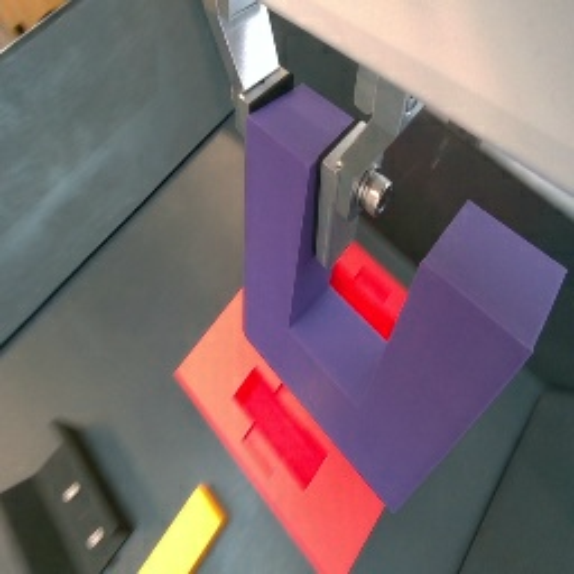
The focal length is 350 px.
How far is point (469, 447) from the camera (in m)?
0.397
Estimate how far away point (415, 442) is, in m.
0.131
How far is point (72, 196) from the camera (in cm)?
48.9
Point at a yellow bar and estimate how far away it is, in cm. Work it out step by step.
Location: (193, 530)
Edge pixels: (171, 528), (206, 552)
Apparent size = sqrt((206 - 171)**2 + (552 - 528)**2) = 42 px
True size ~ 4.0 cm
Distance = focal length * true size / apparent size = 350 * 4.0 / 42 = 33.3 cm
